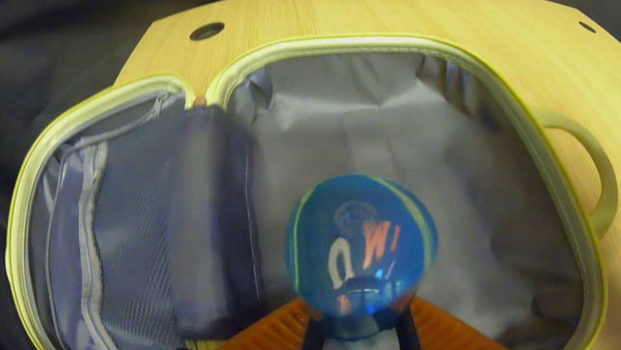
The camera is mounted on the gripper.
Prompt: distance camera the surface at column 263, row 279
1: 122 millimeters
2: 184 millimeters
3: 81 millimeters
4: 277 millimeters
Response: 2

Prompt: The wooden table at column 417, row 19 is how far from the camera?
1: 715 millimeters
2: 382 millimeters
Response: 2

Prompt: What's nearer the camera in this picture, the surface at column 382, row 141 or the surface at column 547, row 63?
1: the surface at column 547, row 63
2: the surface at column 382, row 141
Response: 2

